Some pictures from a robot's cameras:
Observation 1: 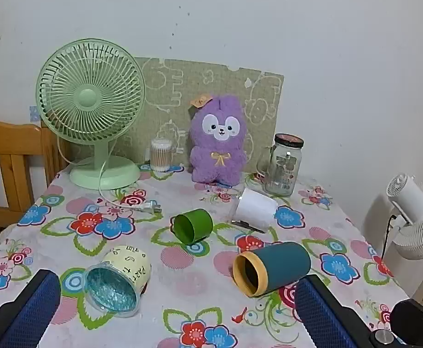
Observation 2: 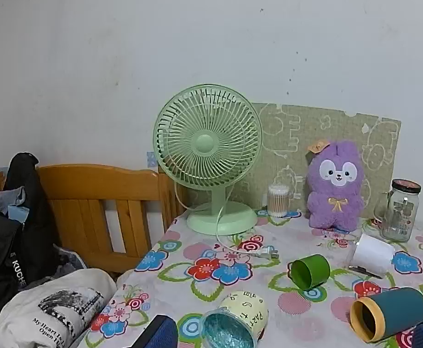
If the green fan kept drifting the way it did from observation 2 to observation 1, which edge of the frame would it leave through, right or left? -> Left.
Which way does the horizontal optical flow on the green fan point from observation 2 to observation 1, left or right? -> Left.
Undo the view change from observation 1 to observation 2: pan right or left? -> Right.
